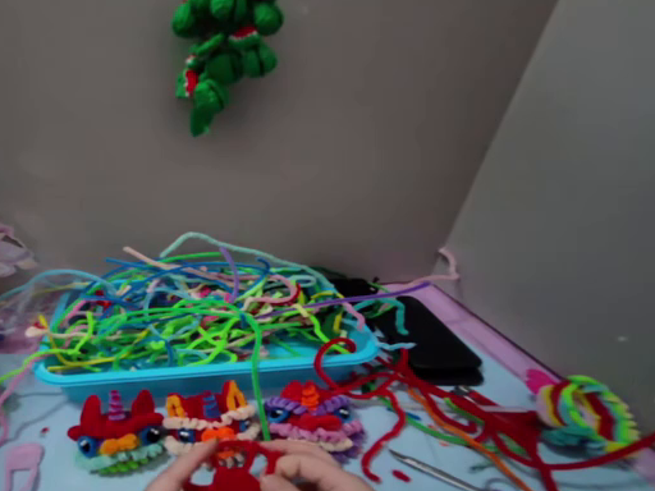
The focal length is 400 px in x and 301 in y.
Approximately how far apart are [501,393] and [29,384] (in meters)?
0.520

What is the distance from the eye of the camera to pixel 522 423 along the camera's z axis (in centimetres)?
43.0

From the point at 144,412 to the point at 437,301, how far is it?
1.560 feet

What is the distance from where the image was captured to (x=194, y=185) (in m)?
0.478

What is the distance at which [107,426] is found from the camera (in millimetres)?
287

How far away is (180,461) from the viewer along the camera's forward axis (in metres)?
0.222

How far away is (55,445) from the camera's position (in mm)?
293

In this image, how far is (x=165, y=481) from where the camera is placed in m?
0.211

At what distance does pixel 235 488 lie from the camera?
0.767ft

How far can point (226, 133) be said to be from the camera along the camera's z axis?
47.8 centimetres

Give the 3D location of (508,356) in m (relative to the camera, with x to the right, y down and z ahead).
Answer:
(0.210, 0.183, 0.554)

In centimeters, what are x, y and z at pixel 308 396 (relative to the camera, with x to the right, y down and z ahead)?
(-1.4, 18.3, 35.9)

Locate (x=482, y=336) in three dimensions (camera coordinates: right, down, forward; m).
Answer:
(0.193, 0.162, 0.592)

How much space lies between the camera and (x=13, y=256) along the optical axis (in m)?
0.415

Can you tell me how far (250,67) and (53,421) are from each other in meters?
0.479

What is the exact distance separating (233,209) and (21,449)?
42.2 cm

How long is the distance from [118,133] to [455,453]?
541mm
